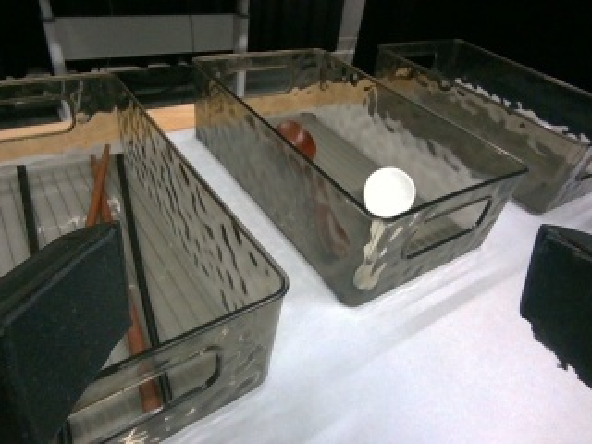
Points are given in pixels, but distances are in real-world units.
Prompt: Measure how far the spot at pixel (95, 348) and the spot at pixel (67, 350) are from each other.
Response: 0.8 centimeters

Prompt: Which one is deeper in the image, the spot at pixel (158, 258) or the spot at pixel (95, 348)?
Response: the spot at pixel (158, 258)

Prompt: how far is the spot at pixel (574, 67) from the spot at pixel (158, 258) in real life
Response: 115.5 centimeters

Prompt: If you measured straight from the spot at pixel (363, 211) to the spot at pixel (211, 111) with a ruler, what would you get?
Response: 20.1 centimeters

